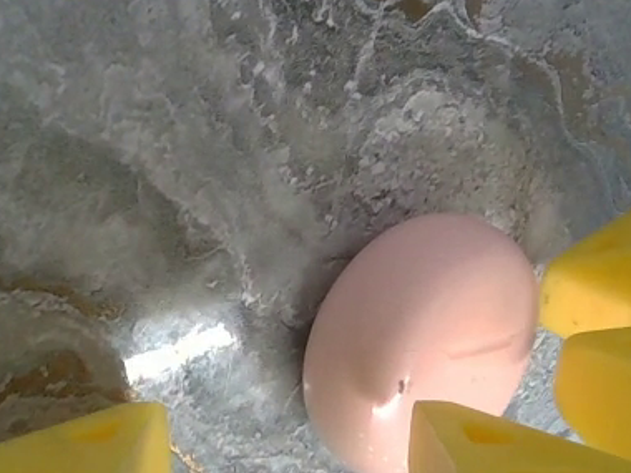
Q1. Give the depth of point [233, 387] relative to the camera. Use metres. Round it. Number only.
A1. 0.11

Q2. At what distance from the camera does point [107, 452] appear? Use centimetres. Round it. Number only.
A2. 7

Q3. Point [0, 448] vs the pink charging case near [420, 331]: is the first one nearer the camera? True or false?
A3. true

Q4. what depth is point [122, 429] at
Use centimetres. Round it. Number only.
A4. 8

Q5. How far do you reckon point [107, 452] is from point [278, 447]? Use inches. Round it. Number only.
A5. 2

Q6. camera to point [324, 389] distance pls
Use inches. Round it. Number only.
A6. 4

